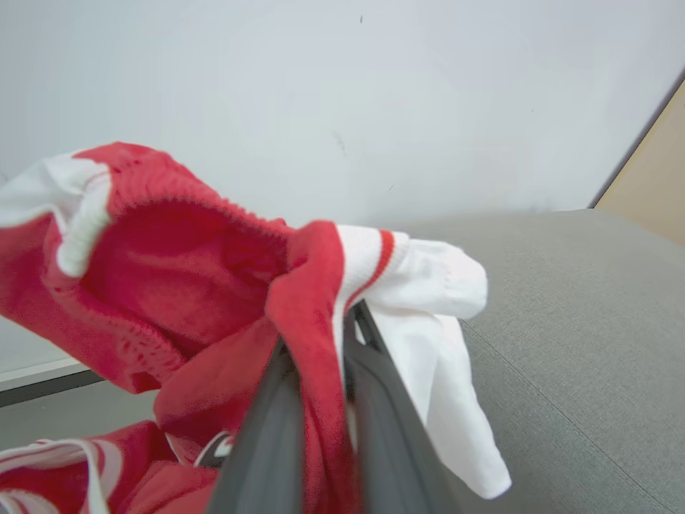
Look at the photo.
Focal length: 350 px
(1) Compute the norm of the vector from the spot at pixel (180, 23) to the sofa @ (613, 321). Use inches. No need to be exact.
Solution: It comes to 26 inches.
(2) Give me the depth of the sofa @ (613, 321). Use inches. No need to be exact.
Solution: Looks like 19 inches.
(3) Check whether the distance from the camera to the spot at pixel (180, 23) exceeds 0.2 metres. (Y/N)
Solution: Y
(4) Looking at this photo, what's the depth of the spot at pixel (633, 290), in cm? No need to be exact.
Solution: About 56 centimetres from the camera.
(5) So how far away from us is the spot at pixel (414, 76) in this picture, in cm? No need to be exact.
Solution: Around 59 centimetres.
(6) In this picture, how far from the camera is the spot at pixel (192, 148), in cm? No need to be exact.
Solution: It's 44 centimetres away.
